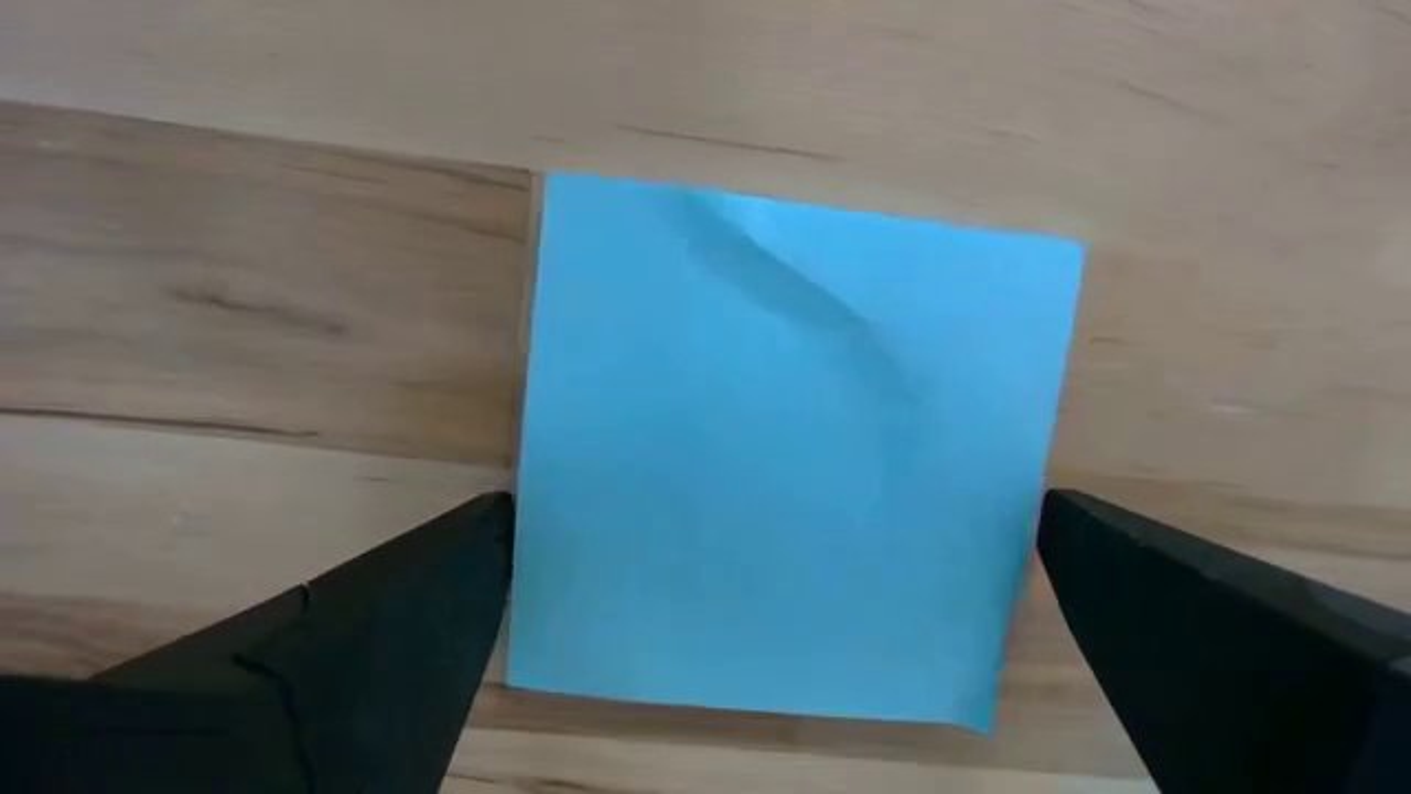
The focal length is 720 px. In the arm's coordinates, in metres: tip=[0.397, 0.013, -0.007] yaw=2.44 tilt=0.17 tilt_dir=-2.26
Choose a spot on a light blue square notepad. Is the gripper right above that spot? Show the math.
Light blue square notepad: at (796, 451)
Where the gripper would land: (788, 523)
Error right in the image: about 0.001 m
Error up in the image: about 0.013 m
Image right, in the arm's axes = (cos(yaw), sin(yaw)) = (cos(2.44), sin(2.44)) = (-0.764, 0.645)
Image up, in the arm's axes = (-sin(yaw), cos(yaw)) = (-0.645, -0.764)
Move = error right * image right + error up * image up = 0.001 * (-0.764, 0.645) + 0.013 * (-0.645, -0.764) = (-0.009, -0.009) m
New position = tip + move = (0.397, 0.013) + (-0.009, -0.009) = (0.388, 0.004) m
Length of the move = sqrt((-0.009)^2 + (-0.009)^2) = 0.013 m
Lined up (within 0.02 m)? 0.013 < 0.02, so yes
